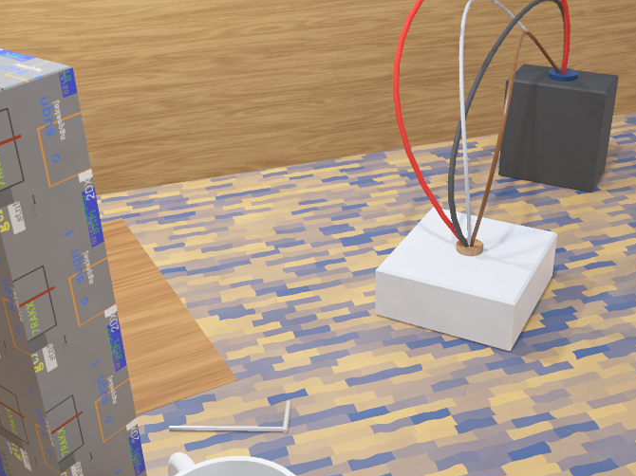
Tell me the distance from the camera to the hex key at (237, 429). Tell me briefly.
Looks like 564 millimeters.

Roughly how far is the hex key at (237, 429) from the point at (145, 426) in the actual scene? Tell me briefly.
65 millimeters

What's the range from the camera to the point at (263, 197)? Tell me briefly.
Estimated at 877 millimeters.

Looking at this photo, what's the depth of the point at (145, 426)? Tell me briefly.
Somewhere near 574 millimeters.

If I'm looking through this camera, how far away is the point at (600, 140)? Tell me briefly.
The camera is 835 millimeters from the point at (600, 140).

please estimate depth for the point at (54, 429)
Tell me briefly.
It's roughly 450 millimeters from the lens.

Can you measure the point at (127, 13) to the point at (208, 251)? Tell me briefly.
~429 millimeters

